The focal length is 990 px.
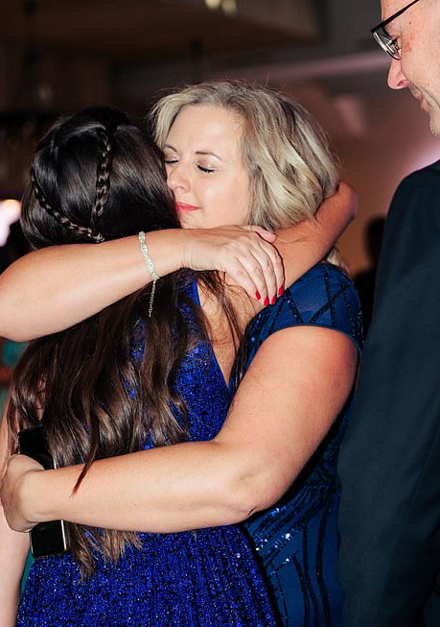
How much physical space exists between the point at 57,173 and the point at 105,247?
16cm

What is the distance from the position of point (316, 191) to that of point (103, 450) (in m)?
0.62

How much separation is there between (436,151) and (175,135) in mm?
10453

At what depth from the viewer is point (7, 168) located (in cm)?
1059

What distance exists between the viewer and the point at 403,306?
1229mm

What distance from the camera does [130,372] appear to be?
146 cm

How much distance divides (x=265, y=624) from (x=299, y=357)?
0.40 metres

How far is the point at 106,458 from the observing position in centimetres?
142

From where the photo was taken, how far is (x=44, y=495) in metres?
1.42

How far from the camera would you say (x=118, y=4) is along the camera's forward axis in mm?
8929

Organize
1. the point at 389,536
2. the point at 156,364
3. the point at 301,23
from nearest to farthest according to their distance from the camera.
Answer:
the point at 389,536 < the point at 156,364 < the point at 301,23

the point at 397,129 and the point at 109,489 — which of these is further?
the point at 397,129

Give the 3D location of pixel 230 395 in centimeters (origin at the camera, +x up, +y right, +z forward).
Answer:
(-13, 2, 152)

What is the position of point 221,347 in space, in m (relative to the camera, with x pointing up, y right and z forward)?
(-0.05, 0.00, 1.52)

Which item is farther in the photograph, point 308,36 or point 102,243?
point 308,36

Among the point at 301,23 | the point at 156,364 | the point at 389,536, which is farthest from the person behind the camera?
the point at 301,23

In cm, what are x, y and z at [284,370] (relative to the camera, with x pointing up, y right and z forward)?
(-8, 9, 139)

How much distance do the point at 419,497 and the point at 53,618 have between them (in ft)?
1.97

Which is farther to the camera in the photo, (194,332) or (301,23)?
(301,23)

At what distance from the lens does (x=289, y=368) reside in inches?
55.1

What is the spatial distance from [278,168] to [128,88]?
10.5 meters

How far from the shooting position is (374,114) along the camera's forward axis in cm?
1203

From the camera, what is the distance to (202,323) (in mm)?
1496
